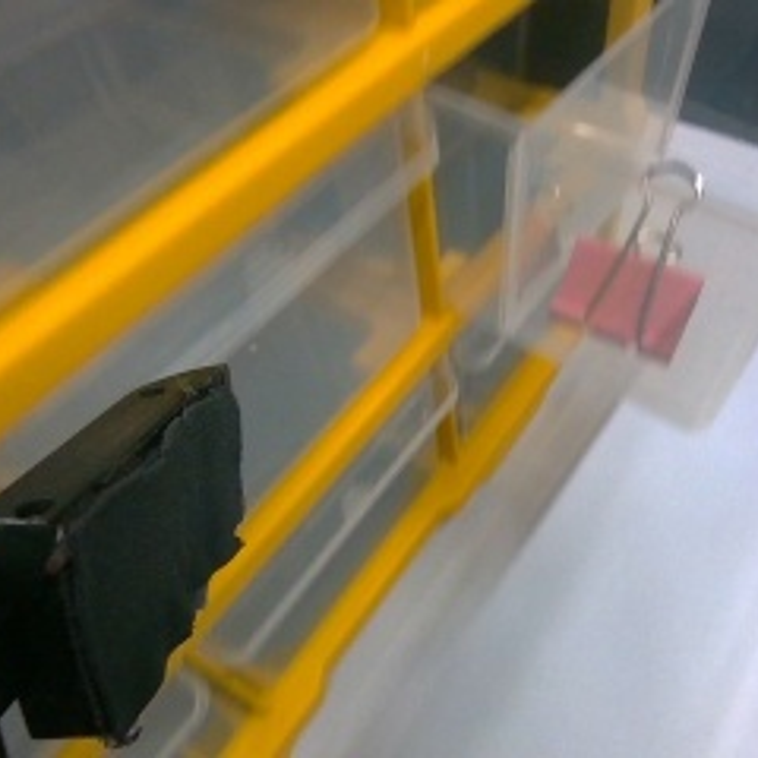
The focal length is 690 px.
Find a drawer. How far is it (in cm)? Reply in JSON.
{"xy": [276, 614], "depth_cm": 19.8}
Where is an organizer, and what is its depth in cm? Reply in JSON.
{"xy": [244, 320], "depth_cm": 13.3}
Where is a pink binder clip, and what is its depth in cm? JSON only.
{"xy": [623, 292], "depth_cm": 17.9}
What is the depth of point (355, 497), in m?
0.21
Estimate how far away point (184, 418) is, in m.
0.08
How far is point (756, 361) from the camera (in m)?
0.36
